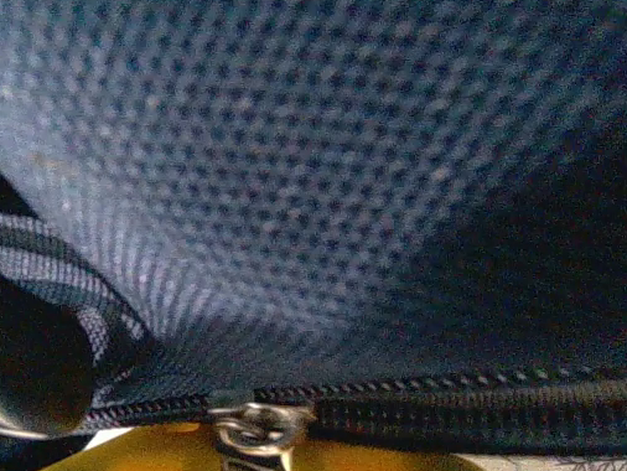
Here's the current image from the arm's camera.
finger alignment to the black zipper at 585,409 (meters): right 0.047, up 0.020
